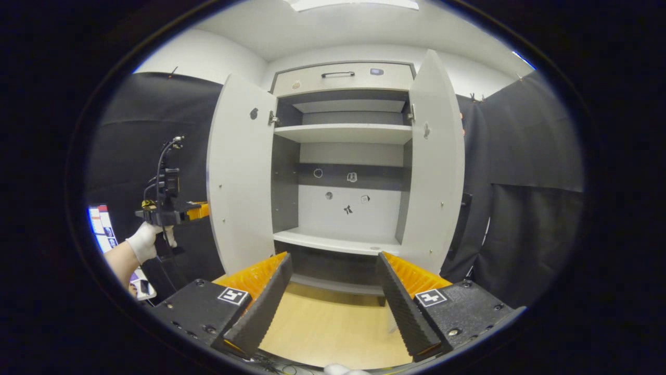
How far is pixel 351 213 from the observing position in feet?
2.866

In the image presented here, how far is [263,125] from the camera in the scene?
0.486m

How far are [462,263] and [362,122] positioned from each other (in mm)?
1363

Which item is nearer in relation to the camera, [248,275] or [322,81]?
[248,275]

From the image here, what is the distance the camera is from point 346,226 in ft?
2.921

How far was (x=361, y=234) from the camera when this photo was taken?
86.3cm

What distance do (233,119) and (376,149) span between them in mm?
634

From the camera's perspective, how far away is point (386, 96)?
19.66 inches

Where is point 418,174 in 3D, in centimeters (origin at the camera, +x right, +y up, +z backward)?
(22.6, 5.0, -40.5)

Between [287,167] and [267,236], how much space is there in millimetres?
356

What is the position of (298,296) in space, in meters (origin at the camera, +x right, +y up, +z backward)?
(-0.176, -0.589, -0.659)

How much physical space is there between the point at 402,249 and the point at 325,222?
0.500 meters

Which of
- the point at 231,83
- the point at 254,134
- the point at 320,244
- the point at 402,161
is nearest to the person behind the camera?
the point at 231,83

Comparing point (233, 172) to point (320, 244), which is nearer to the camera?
point (233, 172)

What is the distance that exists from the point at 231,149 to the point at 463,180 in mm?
508

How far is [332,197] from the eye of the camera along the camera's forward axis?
87.7cm

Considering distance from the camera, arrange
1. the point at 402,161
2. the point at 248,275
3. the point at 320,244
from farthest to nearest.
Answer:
the point at 402,161 → the point at 320,244 → the point at 248,275

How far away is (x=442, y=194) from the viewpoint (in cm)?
25.1

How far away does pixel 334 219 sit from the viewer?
35.23 inches

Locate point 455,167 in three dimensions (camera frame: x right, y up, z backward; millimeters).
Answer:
(183, 40, -203)

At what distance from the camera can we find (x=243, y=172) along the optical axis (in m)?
0.434

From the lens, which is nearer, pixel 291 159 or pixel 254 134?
pixel 254 134

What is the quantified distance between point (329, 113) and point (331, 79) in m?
0.302
